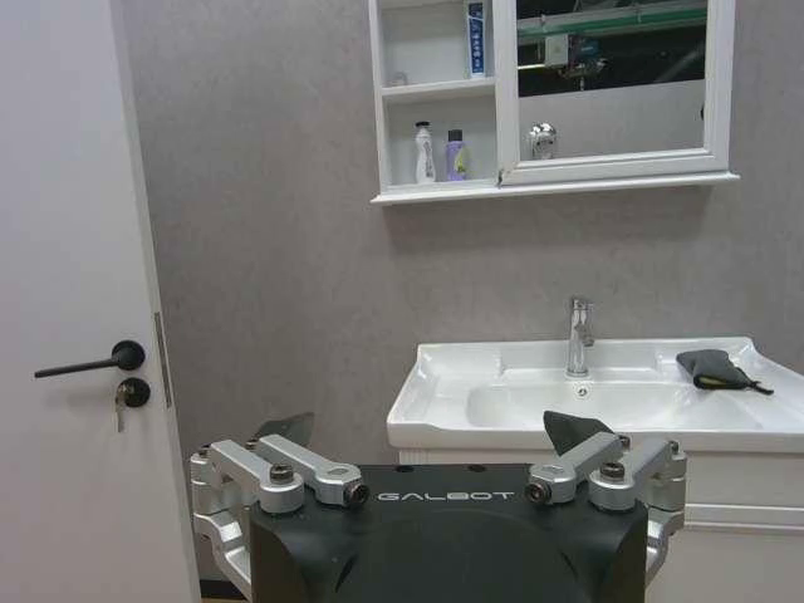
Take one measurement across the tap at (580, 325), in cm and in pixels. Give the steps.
Actual size ~ 19.1 cm
Opposite edges: (579, 377), (582, 298)
Size in the image = sqrt((582 - 579)**2 + (377 - 298)**2) = 79 px
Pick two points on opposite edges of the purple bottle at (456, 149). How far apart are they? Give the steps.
Actual size ~ 11.7 cm
Opposite edges: (456, 130), (456, 180)
Size in the image = 180 - 130 = 50 px
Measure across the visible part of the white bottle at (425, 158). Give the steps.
Actual size ~ 14.5 cm
Opposite edges: (425, 121), (425, 182)
Size in the image = 182 - 121 = 61 px
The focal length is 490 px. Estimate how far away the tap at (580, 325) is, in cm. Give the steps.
Depth = focal length * actual size / size in the image = 490 * 19.1 / 79 = 118.5 cm
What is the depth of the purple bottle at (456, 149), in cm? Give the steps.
Depth = focal length * actual size / size in the image = 490 * 11.7 / 50 = 114.7 cm
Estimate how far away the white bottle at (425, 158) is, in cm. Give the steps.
Depth = focal length * actual size / size in the image = 490 * 14.5 / 61 = 116.5 cm
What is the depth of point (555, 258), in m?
1.203
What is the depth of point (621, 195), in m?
1.140
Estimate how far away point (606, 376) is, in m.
1.163
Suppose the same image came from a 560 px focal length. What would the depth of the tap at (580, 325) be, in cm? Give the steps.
Depth = focal length * actual size / size in the image = 560 * 19.1 / 79 = 135.4 cm
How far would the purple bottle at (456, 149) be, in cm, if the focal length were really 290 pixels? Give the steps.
Depth = focal length * actual size / size in the image = 290 * 11.7 / 50 = 67.9 cm
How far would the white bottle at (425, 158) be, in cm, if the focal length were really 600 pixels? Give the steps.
Depth = focal length * actual size / size in the image = 600 * 14.5 / 61 = 142.6 cm
